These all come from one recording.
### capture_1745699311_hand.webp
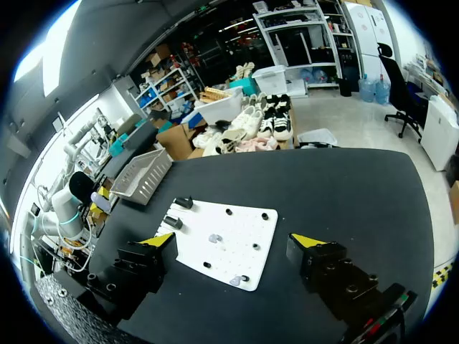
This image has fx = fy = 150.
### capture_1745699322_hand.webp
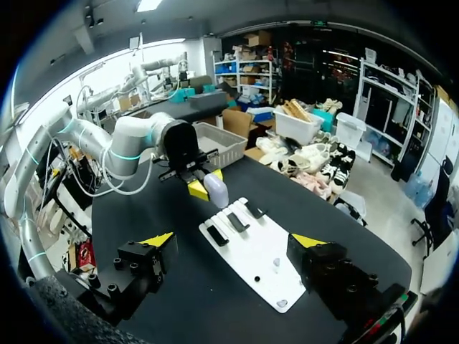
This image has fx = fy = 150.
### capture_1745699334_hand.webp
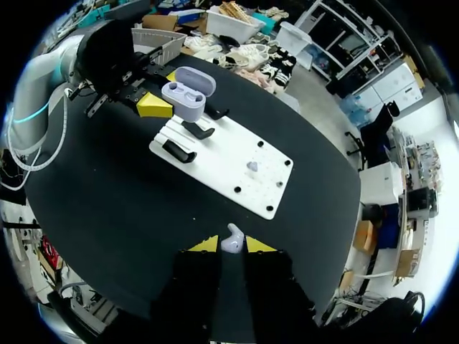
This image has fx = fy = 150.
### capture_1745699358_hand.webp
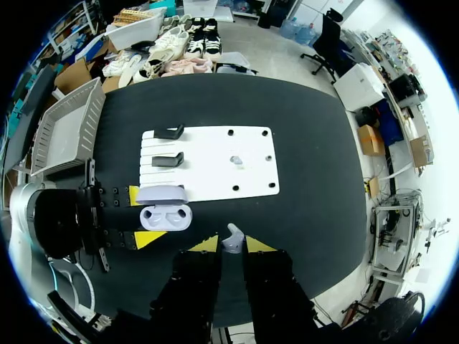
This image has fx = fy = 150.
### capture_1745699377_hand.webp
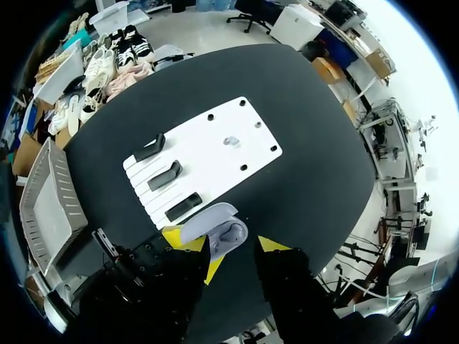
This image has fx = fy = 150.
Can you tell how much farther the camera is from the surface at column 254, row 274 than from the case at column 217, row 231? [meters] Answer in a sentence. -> The surface at column 254, row 274 is 0.173 m farther back.
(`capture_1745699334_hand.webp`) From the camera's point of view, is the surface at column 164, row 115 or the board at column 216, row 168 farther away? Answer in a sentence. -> The board at column 216, row 168 is the farther one.
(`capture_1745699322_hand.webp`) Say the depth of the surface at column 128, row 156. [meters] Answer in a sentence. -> It's 0.332 m away.
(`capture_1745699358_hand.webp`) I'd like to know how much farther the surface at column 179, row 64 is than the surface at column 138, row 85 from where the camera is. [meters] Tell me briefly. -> by 0.222 m
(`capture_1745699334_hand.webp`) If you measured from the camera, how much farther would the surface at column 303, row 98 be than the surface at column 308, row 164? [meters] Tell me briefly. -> Around 1.294 m deeper.
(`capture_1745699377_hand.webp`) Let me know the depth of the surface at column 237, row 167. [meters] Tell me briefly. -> Estimated at 0.290 m.
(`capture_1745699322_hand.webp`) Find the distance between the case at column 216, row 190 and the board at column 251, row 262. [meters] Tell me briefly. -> Straight line: 0.196 m.
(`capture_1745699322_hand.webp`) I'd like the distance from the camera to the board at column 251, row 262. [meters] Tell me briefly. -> About 0.300 m.
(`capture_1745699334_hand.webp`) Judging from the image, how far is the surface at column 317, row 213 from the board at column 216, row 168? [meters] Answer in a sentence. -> I'd say 0.293 m.
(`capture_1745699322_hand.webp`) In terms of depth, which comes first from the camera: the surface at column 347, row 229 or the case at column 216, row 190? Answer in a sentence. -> It looks like the case at column 216, row 190 is nearer.
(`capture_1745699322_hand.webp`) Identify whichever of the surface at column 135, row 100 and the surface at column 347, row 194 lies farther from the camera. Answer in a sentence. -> That's the surface at column 135, row 100.
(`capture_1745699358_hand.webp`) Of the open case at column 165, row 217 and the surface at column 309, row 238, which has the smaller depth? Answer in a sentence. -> The open case at column 165, row 217 is nearer the lens.
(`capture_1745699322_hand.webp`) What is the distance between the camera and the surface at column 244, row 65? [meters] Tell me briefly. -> Maybe 3.212 m.
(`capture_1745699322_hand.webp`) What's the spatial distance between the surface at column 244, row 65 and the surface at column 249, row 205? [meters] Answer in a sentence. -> It comes to 4.230 m.
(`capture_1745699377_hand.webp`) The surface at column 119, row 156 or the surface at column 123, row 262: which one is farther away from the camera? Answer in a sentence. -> I'd go with the surface at column 119, row 156.
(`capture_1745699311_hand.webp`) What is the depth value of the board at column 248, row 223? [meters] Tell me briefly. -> About 0.286 m.
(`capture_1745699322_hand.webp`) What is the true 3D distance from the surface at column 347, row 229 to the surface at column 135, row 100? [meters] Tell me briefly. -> About 3.689 m.
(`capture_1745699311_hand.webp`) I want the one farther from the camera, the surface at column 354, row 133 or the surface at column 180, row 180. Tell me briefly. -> Probably the surface at column 354, row 133.
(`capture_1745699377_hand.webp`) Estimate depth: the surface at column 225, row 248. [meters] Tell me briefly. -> About 0.114 m from the camera.
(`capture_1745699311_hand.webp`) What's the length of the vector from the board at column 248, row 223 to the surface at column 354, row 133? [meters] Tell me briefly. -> About 1.778 m apart.
